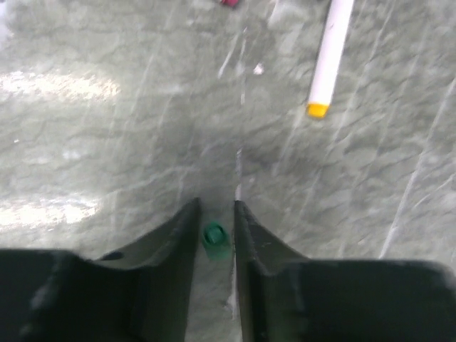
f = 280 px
**Can the hand, opened 3 cm, get around the green marker at <216, 239>?
[1] No
[2] Yes**
2

**Need depth of the green marker at <216, 239> from the camera.
[1] 33 cm
[2] 69 cm
[3] 16 cm**
3

